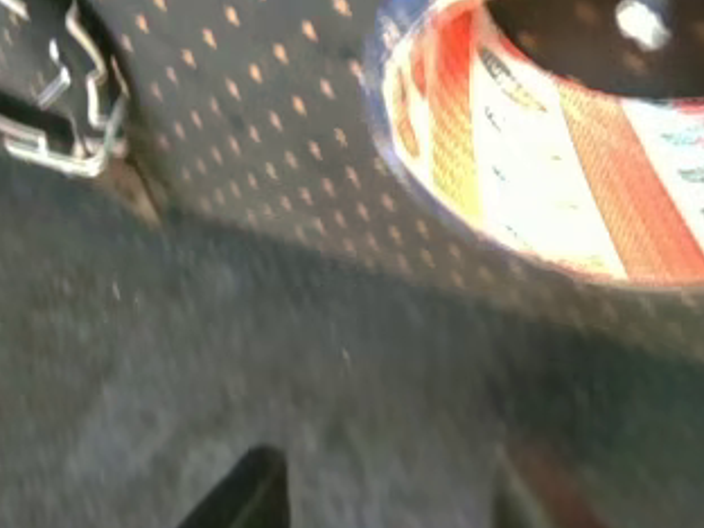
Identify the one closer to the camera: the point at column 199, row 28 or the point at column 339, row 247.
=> the point at column 199, row 28
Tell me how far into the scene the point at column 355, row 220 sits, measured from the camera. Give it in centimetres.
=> 31.6 centimeters
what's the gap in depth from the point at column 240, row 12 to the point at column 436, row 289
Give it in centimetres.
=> 12.2 centimeters
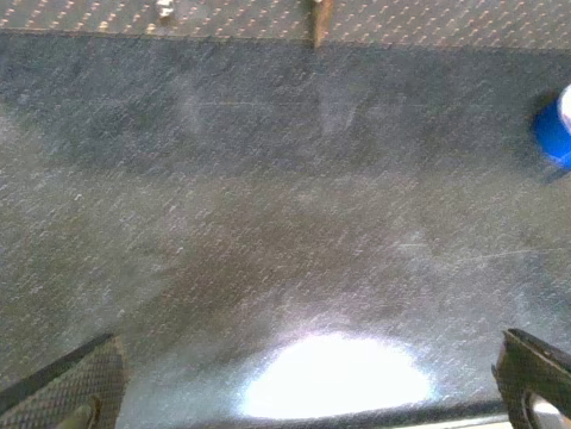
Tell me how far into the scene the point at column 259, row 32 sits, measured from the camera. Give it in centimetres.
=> 46.9 centimeters
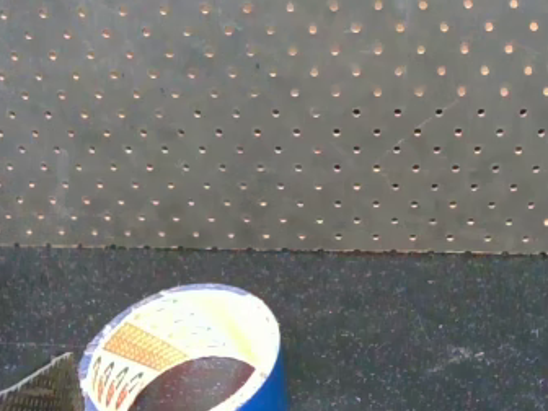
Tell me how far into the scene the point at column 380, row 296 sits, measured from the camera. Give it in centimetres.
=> 34.2 centimeters
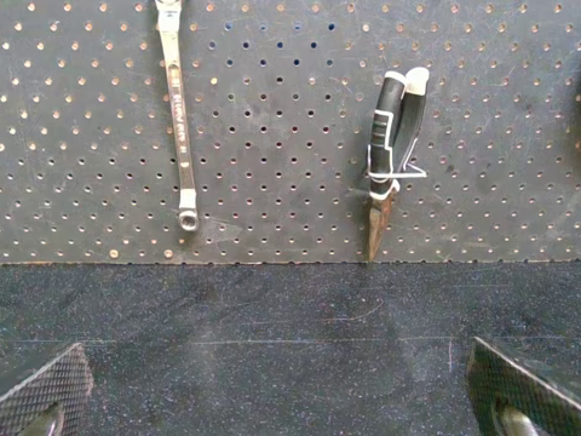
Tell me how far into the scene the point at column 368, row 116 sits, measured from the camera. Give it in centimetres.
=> 32.6 centimeters
